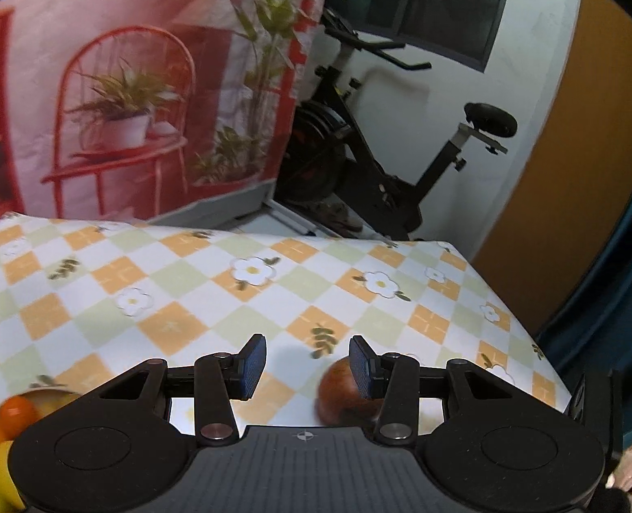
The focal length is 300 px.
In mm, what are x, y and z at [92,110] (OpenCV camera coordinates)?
(-513, -349, 506)

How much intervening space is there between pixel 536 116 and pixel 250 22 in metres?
1.15

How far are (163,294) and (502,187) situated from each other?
1.35 m

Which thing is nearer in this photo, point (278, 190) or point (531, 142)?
point (531, 142)

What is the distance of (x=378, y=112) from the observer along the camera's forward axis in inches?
51.73

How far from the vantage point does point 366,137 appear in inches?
54.85

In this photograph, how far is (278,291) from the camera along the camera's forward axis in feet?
1.16

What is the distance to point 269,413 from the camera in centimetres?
22.9

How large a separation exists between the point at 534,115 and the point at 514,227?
0.68 meters

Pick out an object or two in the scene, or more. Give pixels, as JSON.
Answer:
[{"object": "exercise bike", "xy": [377, 192]}]

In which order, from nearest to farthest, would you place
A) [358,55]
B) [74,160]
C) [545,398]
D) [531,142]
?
1. [545,398]
2. [74,160]
3. [531,142]
4. [358,55]

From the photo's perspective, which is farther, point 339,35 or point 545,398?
point 339,35

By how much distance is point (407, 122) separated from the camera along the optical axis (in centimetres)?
125.9

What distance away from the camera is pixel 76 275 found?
0.28 meters

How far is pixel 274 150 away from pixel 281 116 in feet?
0.47

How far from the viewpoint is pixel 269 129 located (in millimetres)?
1093

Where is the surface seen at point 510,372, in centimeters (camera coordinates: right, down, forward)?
(26.3, 15.2, 32.6)

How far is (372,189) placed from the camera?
3.954 ft
